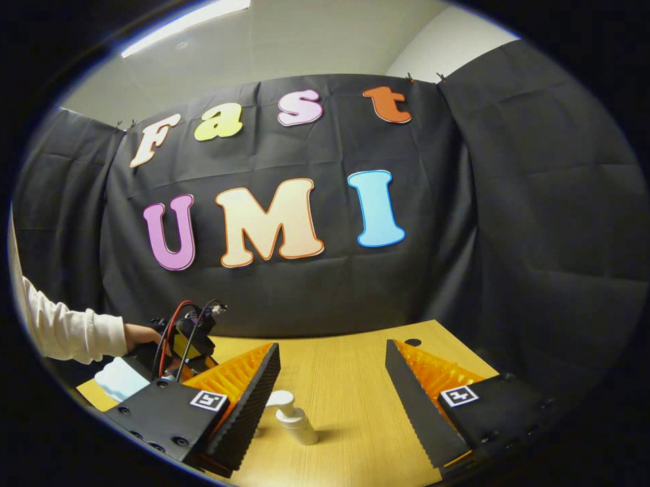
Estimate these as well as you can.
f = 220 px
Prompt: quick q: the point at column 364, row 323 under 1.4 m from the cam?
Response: Yes

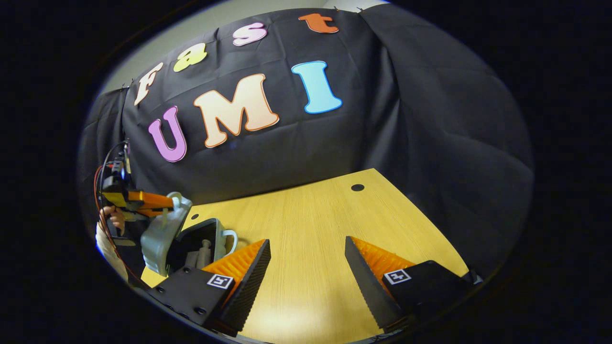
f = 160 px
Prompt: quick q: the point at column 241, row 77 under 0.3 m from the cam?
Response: No

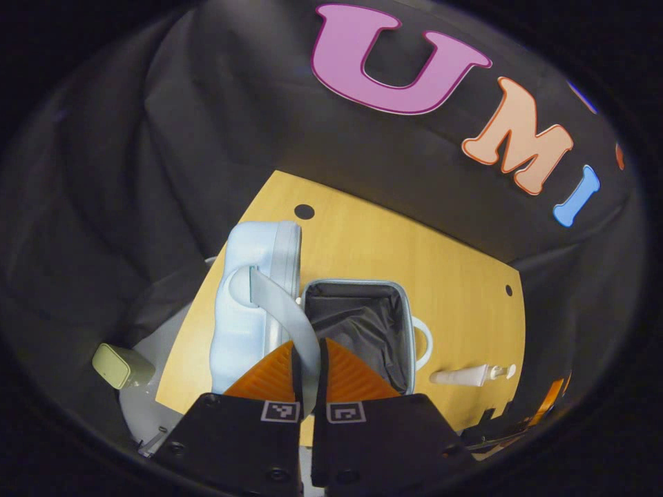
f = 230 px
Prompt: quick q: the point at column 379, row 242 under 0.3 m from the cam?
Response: No

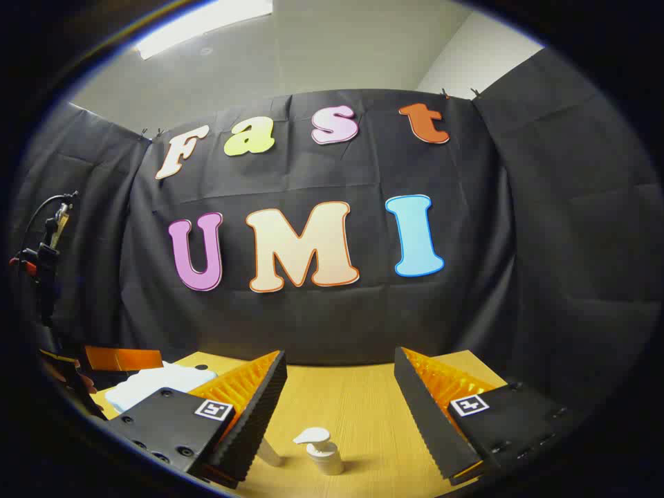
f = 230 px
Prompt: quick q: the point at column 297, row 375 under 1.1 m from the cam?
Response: Yes

